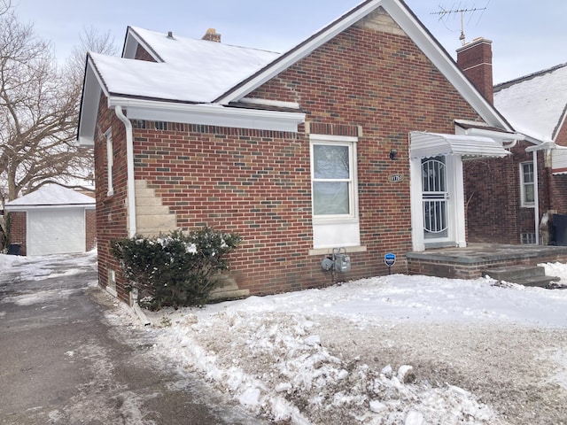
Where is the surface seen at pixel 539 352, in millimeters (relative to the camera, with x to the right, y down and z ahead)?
(2442, 1337, 4348)

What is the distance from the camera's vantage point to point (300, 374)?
3.99 metres

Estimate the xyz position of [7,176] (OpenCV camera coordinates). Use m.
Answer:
(-16.56, -2.15, 27.41)

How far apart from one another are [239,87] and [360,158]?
2866 millimetres

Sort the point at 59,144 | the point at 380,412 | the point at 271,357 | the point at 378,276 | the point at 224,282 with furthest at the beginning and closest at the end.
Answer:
the point at 59,144
the point at 378,276
the point at 224,282
the point at 271,357
the point at 380,412

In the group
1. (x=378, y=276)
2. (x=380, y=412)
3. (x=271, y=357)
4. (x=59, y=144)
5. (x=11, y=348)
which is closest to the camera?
(x=380, y=412)

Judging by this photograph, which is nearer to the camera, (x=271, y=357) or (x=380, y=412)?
(x=380, y=412)

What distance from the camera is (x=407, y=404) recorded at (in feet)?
11.0

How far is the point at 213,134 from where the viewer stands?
25.2 ft

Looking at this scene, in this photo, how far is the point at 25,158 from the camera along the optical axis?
2438cm

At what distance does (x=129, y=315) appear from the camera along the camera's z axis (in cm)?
729

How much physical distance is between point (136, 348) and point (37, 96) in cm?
2269

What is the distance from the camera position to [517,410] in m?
3.29

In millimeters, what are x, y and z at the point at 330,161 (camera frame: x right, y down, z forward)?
(915, -1002, 8984)

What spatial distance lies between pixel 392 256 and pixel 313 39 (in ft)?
14.4

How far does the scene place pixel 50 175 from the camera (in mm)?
27391

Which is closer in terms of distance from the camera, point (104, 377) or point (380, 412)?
point (380, 412)

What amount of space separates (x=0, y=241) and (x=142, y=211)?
22.4 meters

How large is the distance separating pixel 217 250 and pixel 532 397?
15.3ft

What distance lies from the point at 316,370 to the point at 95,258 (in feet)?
63.1

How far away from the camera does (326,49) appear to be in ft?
29.3

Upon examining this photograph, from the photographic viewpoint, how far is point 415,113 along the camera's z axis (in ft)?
32.7

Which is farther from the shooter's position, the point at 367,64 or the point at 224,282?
the point at 367,64
